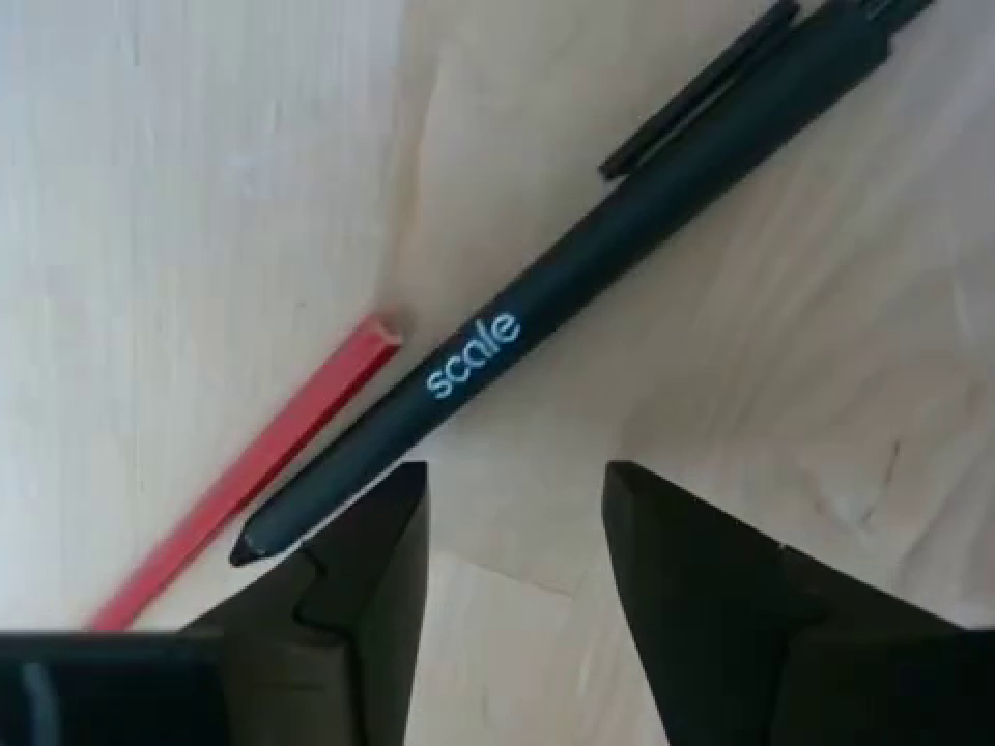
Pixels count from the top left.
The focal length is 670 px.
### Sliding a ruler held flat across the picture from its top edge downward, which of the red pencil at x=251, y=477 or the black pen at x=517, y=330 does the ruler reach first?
the black pen

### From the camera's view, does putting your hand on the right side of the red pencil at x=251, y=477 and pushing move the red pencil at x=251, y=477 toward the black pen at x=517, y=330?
no

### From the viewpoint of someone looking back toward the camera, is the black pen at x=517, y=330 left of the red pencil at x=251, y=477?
yes

